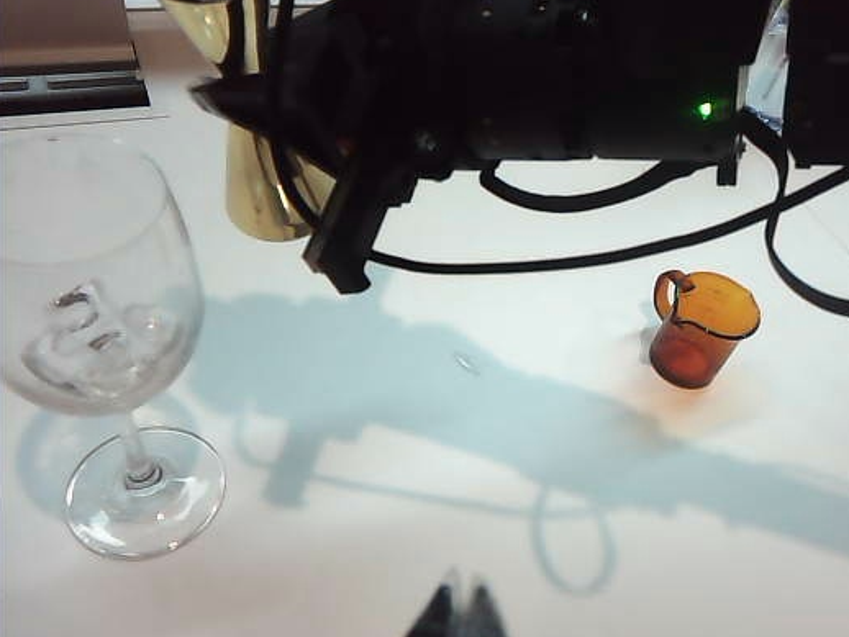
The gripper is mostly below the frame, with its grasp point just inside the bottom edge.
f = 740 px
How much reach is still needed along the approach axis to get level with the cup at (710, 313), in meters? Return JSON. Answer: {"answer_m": 0.367}
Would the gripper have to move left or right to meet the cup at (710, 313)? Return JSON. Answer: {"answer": "right"}
